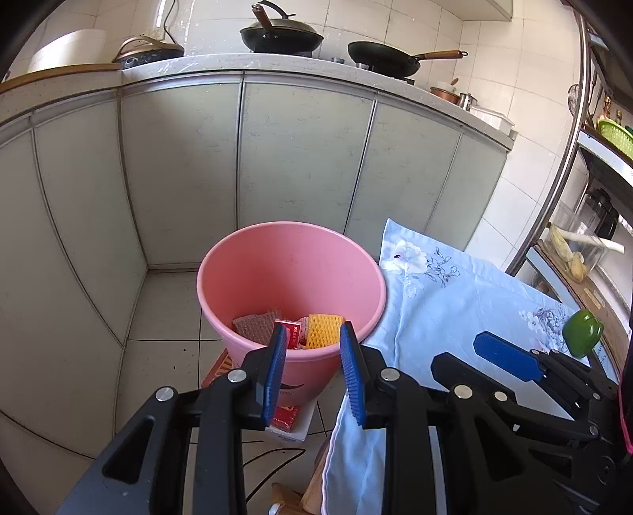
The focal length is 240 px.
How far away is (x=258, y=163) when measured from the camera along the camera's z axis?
670 millimetres

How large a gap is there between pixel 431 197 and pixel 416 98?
42.3cm

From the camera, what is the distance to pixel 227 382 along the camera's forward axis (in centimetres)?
7.3

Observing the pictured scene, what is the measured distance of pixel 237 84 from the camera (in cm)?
49.2

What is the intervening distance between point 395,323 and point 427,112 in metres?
0.768

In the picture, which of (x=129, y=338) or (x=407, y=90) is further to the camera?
(x=129, y=338)

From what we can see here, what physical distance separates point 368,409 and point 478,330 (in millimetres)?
294

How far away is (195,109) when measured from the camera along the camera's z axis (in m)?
0.506

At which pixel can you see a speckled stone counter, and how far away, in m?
(276, 65), 0.471 m

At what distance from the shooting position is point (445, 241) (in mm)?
1106

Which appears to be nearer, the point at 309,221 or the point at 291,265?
the point at 291,265

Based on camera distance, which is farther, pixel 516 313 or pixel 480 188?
pixel 480 188

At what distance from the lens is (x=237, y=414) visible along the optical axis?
64 millimetres

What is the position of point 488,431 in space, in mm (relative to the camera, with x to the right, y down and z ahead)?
(51, 47, 46)

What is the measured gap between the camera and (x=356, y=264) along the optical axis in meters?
0.341

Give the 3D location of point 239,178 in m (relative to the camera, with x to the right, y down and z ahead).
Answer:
(-0.230, -0.275, 0.688)

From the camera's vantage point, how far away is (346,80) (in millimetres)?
542

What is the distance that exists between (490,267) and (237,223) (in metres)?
0.740
